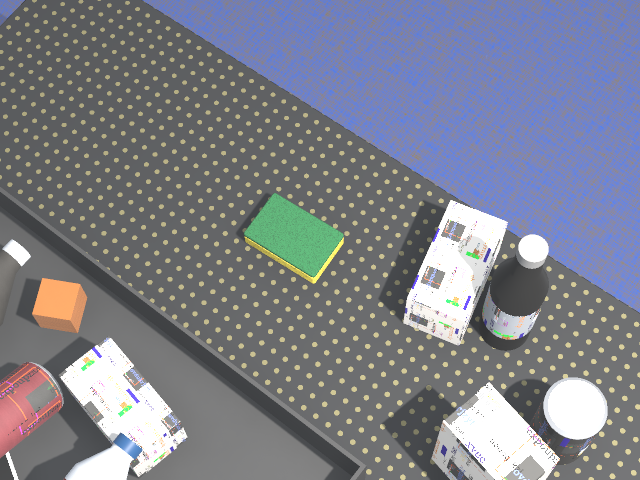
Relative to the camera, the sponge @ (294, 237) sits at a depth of 5ft.
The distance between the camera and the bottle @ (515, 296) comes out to 4ft.
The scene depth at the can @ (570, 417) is 4ft.
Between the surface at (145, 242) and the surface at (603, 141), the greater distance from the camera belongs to the surface at (603, 141).
